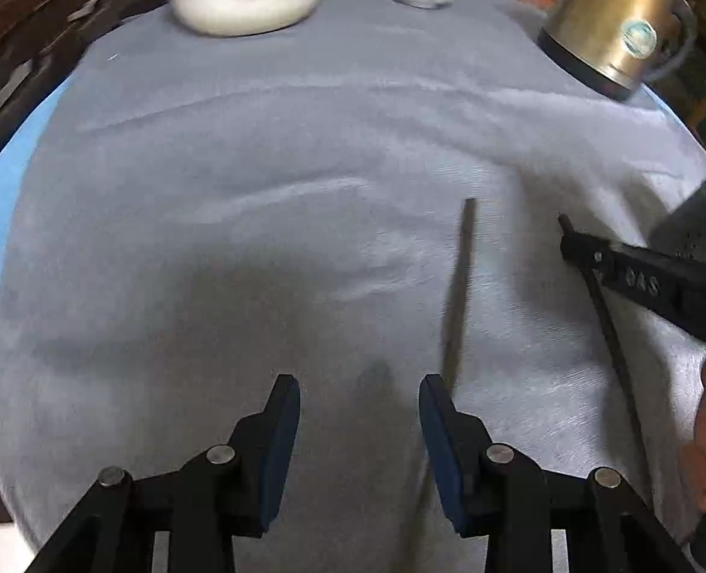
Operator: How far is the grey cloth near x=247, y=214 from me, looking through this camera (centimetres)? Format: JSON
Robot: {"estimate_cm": 20.2}
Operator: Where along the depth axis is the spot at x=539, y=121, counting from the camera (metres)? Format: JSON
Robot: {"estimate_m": 0.285}
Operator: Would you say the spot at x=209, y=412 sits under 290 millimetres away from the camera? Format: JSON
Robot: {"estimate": true}
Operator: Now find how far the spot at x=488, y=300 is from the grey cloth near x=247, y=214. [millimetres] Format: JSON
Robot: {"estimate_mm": 143}
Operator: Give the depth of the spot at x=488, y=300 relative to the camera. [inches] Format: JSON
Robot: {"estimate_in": 7.7}
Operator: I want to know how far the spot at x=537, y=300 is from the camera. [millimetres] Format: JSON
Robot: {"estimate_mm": 199}
